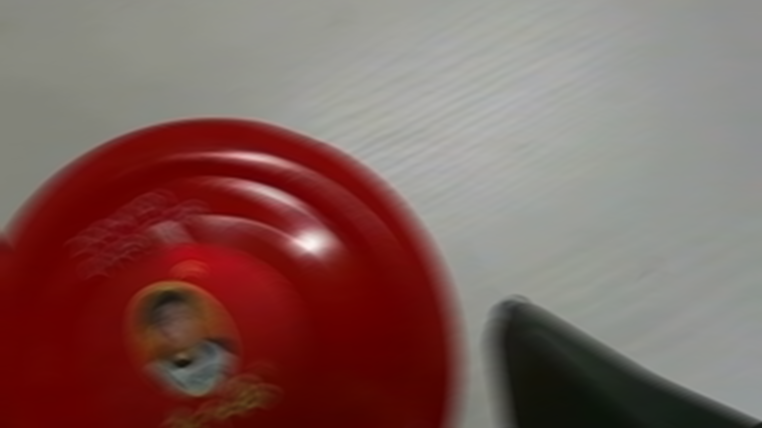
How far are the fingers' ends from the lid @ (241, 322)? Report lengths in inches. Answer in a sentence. The separation between the fingertips and the lid @ (241, 322) measures 1.5 inches.
